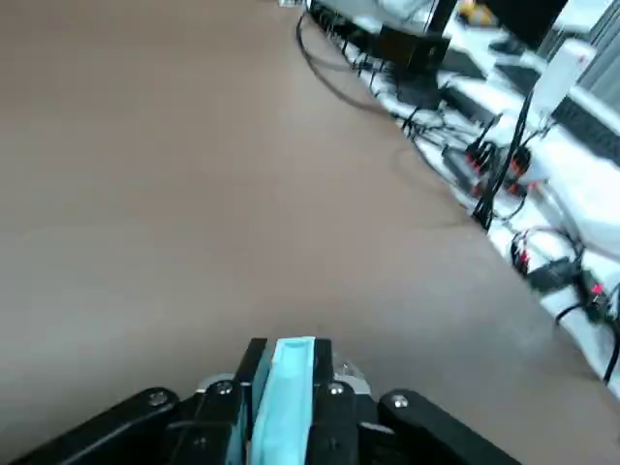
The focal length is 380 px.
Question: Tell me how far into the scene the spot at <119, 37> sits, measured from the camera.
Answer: 70.2 cm

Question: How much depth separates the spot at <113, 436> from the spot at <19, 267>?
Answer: 27.2 cm

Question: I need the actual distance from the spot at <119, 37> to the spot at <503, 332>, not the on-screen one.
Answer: 80.8 cm

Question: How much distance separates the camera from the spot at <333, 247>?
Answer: 46.8 cm

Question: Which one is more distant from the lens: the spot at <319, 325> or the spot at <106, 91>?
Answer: The spot at <106, 91>

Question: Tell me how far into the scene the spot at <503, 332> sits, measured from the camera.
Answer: 43.6 cm

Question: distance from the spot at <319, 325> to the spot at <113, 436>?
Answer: 31.1 cm

